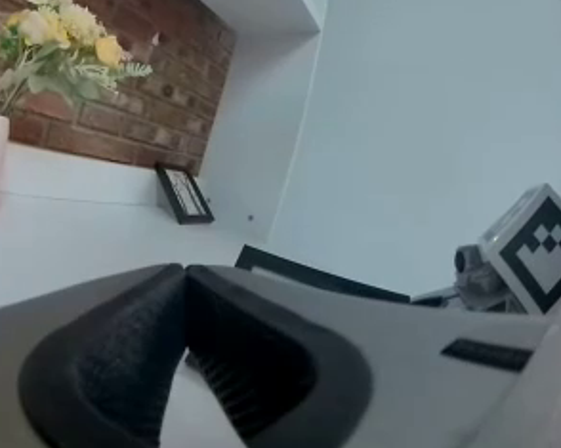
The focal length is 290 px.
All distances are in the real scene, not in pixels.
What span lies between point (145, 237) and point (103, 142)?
0.27 metres

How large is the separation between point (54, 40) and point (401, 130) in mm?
780

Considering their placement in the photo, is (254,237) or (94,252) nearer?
(94,252)

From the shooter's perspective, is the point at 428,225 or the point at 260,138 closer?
the point at 260,138

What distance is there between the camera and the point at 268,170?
65.9 cm

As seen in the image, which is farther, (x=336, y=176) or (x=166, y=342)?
(x=336, y=176)

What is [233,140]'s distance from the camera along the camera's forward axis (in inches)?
26.93

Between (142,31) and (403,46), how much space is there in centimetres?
70.8

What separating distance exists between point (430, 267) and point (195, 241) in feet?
1.95

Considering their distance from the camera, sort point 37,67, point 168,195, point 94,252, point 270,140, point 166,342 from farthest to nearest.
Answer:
1. point 270,140
2. point 168,195
3. point 94,252
4. point 37,67
5. point 166,342

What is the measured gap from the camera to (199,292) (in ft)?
0.35

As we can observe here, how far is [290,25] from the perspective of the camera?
580 mm

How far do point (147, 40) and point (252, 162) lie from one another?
0.38 meters

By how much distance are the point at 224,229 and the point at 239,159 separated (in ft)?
0.57

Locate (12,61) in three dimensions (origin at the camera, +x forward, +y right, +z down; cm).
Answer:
(21.0, -32.6, -18.0)

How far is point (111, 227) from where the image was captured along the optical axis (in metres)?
0.39

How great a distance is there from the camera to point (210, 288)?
100mm

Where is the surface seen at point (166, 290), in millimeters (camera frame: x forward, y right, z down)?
(99, -38, 25)

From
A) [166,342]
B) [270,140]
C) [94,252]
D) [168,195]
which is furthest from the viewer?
[270,140]

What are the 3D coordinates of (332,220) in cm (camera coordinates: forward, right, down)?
(76.6, 13.0, -0.8)

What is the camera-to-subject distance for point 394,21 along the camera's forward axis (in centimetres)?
71.7

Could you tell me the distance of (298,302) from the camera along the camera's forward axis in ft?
0.31

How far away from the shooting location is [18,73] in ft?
0.62
